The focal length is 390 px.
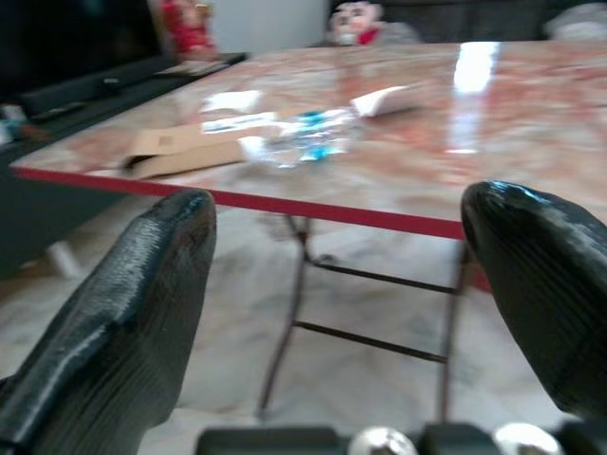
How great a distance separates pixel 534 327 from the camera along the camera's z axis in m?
0.074

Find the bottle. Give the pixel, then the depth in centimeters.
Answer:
(298, 138), 42.3 centimeters

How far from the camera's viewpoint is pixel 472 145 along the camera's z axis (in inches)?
17.54

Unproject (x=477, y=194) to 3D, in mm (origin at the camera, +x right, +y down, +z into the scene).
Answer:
(42, -7, 91)

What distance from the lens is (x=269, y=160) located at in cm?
42.3

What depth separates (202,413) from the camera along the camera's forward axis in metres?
0.933

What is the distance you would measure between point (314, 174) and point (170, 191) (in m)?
0.170

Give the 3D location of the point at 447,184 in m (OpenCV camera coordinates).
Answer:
(0.143, -0.038, 0.376)

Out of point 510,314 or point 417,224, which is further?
point 417,224

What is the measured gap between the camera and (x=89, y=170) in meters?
0.507

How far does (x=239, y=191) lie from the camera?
40.8cm

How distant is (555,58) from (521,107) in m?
0.403

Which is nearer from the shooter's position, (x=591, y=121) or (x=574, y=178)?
(x=574, y=178)

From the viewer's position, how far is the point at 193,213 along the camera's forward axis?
81 mm

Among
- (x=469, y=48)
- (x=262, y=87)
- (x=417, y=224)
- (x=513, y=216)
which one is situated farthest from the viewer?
(x=469, y=48)

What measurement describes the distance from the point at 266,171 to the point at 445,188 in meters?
0.193

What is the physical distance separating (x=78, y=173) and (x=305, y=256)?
59.3cm

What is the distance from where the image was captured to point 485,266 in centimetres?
9.2
